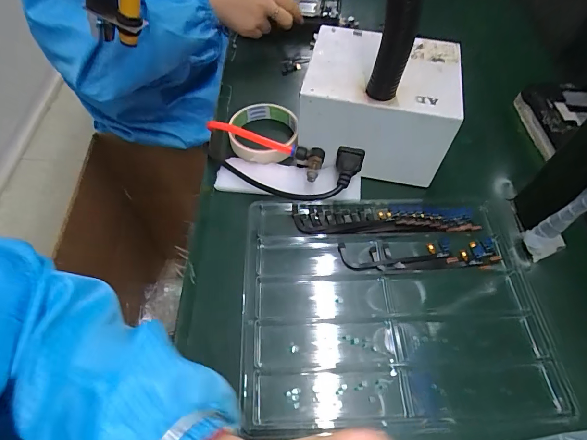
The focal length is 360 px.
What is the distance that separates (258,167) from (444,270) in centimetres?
22.7

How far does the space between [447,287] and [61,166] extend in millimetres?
1519

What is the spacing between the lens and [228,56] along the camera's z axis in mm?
577

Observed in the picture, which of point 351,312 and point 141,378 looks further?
point 351,312

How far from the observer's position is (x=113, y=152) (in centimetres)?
74.9

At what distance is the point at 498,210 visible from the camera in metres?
0.385

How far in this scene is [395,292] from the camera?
13.41 inches

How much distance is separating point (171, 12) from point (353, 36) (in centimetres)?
24.8

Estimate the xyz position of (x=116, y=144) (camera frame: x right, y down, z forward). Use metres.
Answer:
(-0.349, -0.150, 0.718)

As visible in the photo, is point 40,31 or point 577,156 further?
point 40,31

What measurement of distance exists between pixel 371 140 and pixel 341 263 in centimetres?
12.7

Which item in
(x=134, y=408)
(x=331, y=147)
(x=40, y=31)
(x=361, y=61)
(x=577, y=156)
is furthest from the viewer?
(x=40, y=31)

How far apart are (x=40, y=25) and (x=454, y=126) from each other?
1.620 ft

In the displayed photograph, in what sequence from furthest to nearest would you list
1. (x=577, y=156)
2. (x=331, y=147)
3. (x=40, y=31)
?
1. (x=40, y=31)
2. (x=331, y=147)
3. (x=577, y=156)

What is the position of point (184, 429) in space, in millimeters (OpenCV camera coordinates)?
(-60, 115, 200)

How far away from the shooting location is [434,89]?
13.21 inches

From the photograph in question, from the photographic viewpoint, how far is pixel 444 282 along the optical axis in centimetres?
34.7

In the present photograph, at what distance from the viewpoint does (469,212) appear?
15.14 inches

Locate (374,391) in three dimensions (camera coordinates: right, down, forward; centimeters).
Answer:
(6.7, 14.1, 29.9)

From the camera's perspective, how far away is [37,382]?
0.741 feet

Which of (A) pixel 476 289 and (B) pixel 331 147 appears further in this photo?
(B) pixel 331 147

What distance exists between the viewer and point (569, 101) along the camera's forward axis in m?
0.444

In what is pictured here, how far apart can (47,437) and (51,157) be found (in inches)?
62.31
